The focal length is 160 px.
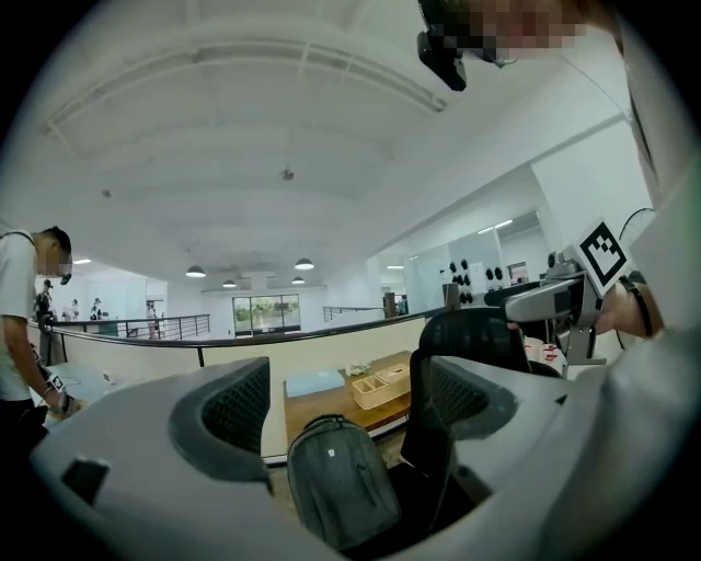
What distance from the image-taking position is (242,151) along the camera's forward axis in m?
1.934

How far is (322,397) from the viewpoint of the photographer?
0.745 m

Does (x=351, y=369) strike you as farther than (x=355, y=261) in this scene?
No

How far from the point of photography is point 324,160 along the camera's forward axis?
248.0 cm

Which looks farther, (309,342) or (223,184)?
(223,184)

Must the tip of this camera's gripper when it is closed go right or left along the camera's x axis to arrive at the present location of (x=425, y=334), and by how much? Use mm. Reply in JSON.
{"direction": "right", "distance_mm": 239}

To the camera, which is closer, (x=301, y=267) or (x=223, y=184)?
(x=223, y=184)

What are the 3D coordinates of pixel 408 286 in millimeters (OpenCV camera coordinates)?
(1611, 221, 4675)

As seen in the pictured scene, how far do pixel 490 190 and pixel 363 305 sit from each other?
385.2cm

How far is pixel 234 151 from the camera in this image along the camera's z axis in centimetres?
188.4

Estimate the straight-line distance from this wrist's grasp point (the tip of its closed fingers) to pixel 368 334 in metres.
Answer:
1.186

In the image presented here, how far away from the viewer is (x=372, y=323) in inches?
50.94

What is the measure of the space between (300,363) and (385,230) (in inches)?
102.27

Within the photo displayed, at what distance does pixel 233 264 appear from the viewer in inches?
227.85

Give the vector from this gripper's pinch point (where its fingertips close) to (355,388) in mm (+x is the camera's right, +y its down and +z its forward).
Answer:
(5, 455, 575)

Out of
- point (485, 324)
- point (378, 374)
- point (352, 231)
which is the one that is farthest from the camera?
point (352, 231)

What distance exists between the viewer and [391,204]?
2669mm

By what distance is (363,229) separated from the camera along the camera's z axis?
12.088 ft

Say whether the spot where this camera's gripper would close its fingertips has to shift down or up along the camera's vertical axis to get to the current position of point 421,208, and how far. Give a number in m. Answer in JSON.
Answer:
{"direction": "up", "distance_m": 1.026}

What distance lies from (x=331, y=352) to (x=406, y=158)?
109.80 inches

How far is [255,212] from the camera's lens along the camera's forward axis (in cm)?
357.7

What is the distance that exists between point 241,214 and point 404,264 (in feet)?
15.343

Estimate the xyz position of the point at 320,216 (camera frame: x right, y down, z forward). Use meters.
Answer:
(-0.883, -1.715, 4.321)

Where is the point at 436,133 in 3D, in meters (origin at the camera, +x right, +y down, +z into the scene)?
(1.091, -1.904, 1.599)

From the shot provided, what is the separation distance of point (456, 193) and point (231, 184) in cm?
376.2

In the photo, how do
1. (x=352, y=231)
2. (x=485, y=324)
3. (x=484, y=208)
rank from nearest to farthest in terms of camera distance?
1. (x=485, y=324)
2. (x=484, y=208)
3. (x=352, y=231)

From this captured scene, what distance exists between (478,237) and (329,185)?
339.4cm
